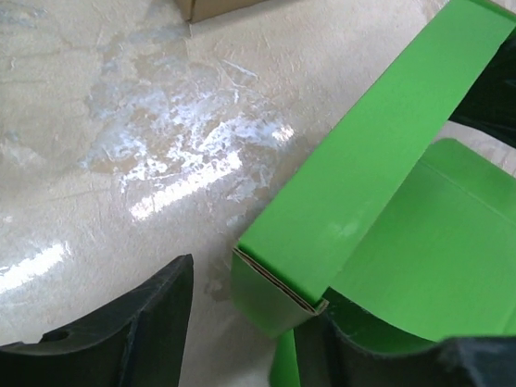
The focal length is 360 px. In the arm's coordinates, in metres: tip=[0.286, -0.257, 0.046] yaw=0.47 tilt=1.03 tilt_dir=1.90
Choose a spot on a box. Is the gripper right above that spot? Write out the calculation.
Box: pixel (202, 0)
Spot straight below the gripper: (240, 266)
Gap right in the picture: about -0.019 m
Gap up in the picture: about 0.126 m
Picture right, in the arm's axes = (cos(yaw), sin(yaw)) = (cos(0.47), sin(0.47)) = (0.892, 0.453)
Picture up, in the arm's axes = (-sin(yaw), cos(yaw)) = (-0.453, 0.892)
Move = gap right * picture right + gap up * picture up = -0.019 * (0.892, 0.453) + 0.126 * (-0.453, 0.892) = (-0.074, 0.104) m
New position = tip + move = (0.286, -0.257) + (-0.074, 0.104) = (0.212, -0.153) m
Distance to move = sqrt((-0.074)^2 + 0.104^2) = 0.128 m
Lined up (within 0.02 m)? 0.128 >= 0.02, so no
